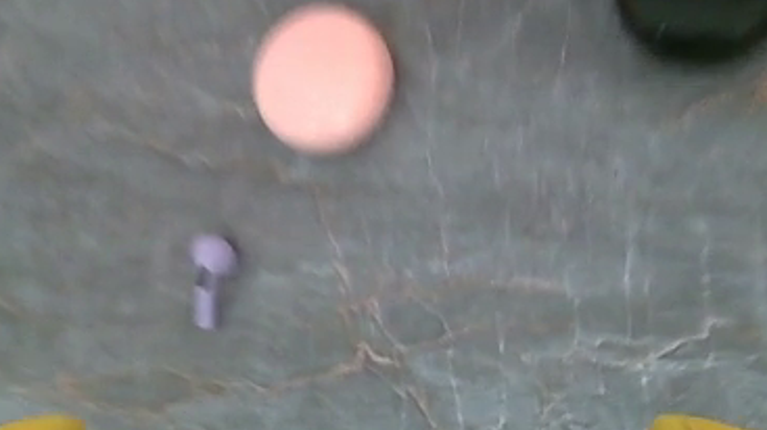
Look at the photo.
If you pan a magnifier upward starting at the photo's bottom edge, which of the lavender earbud at (x=212, y=251) or the pink round disc does it pass over first? the lavender earbud
If the photo is revealed on screen with an upward wipe, which of the lavender earbud at (x=212, y=251) or the pink round disc shows up first? the lavender earbud
